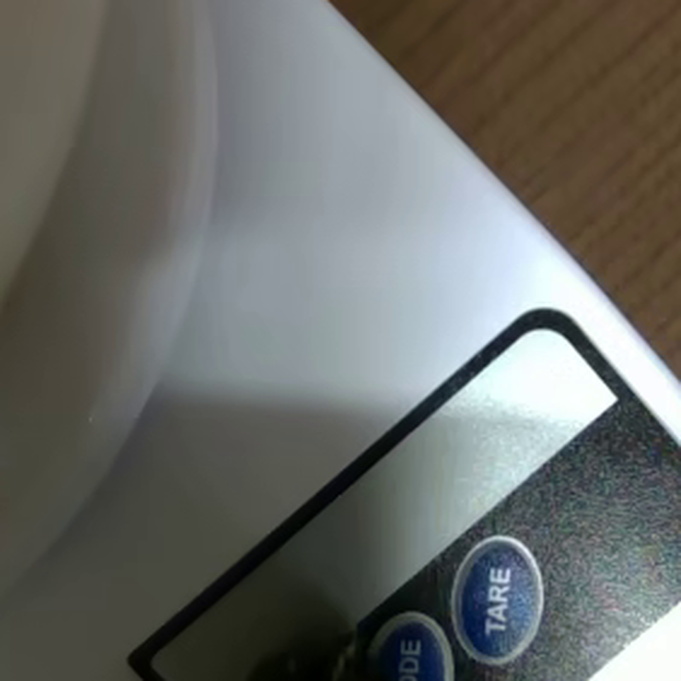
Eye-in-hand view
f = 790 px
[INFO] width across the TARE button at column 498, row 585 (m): 0.011
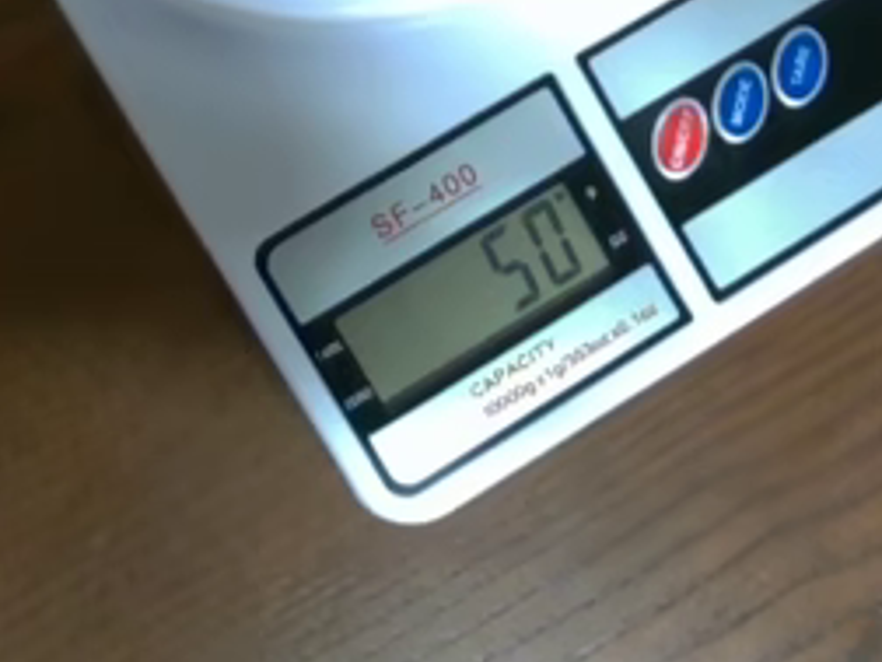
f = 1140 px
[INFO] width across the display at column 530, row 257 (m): 0.020
